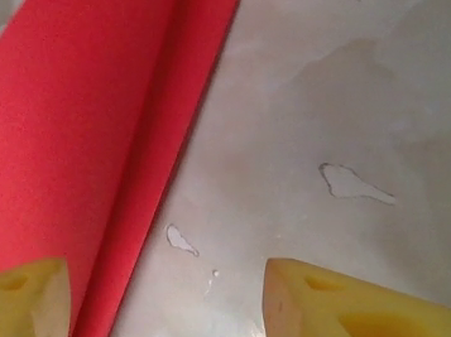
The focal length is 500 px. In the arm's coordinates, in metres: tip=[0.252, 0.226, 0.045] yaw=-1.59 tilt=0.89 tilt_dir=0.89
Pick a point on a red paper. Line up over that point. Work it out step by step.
Red paper: pixel (51, 159)
Spot straight below the gripper: (270, 248)
Error right in the image ~ -0.036 m
Error up in the image ~ 0.021 m
Image right, in the arm's axes = (cos(yaw), sin(yaw)) = (cos(-1.59), sin(-1.59)) = (-0.019, -1.000)
Image up, in the arm's axes = (-sin(yaw), cos(yaw)) = (1.000, -0.019)
Move = error right * image right + error up * image up = -0.036 * (-0.019, -1.000) + 0.021 * (1.000, -0.019) = (0.022, 0.036) m
Goal = tip + move = (0.252, 0.226) + (0.022, 0.036) = (0.274, 0.262) m
Distance to move = sqrt(0.022**2 + 0.036**2) = 0.042 m
Lined up already (within 0.02 m)? 0.042 >= 0.02, so no
